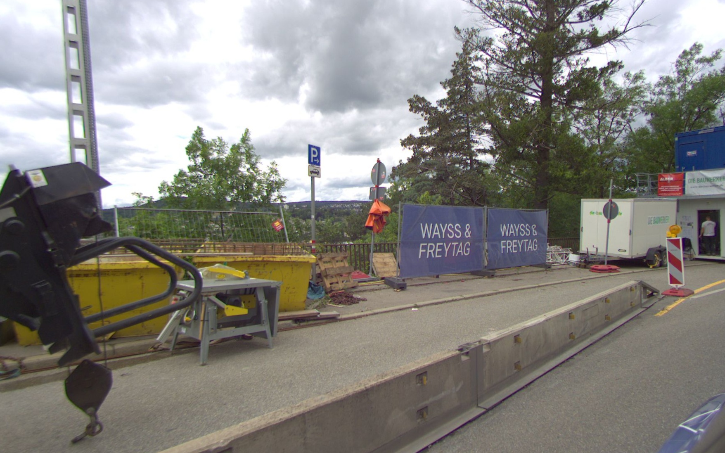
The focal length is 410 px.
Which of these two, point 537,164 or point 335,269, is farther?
point 537,164

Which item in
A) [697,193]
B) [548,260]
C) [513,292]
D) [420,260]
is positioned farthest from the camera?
[697,193]

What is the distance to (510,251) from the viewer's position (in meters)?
12.6

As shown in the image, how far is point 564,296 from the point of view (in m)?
8.80

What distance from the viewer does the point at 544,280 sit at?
11.3m

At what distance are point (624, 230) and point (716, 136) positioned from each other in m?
7.80

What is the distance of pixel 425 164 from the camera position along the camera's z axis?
65.1 ft

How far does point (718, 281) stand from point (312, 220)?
11.0 metres

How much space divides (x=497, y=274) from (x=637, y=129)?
17.9 meters

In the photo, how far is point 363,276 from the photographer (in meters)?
10.3

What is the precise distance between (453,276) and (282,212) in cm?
500

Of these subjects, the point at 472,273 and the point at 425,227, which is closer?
the point at 425,227

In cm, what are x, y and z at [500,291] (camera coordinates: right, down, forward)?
(326, 148, 965)

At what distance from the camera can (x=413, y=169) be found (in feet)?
65.1

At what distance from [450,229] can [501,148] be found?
8674mm

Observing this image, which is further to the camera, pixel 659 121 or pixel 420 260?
pixel 659 121

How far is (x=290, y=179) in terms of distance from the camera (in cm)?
1063

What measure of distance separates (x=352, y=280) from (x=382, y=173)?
279cm

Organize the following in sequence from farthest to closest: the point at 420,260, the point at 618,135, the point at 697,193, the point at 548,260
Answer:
the point at 618,135
the point at 697,193
the point at 548,260
the point at 420,260

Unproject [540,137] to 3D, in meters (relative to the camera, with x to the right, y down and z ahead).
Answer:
(7.65, -3.68, 17.52)

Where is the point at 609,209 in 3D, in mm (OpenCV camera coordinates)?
(8321, -547, 13783)

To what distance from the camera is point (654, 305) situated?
7.67 metres

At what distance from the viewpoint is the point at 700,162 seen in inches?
719
